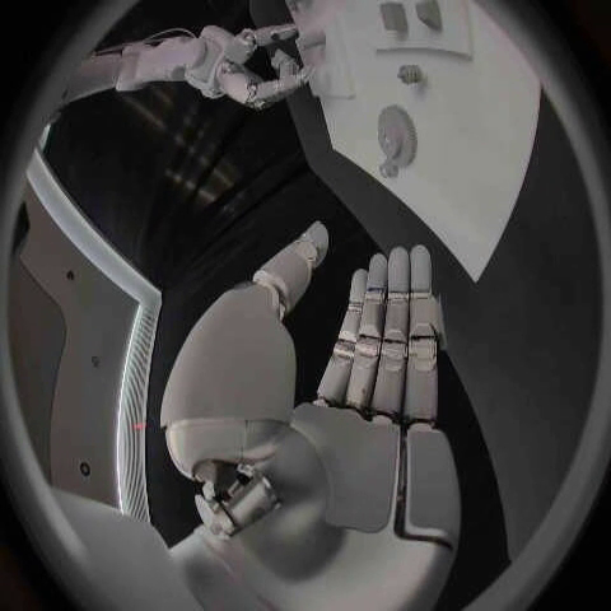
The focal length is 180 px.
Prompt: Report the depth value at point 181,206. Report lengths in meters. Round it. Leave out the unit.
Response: 1.2

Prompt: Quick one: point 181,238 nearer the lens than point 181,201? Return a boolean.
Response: False

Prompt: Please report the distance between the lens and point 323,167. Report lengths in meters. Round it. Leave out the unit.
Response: 0.6

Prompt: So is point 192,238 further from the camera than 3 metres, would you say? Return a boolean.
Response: False

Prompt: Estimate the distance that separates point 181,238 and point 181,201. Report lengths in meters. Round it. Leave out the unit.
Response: 0.4

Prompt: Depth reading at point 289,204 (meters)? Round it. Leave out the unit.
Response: 1.4

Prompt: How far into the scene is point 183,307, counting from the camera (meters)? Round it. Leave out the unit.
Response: 1.3

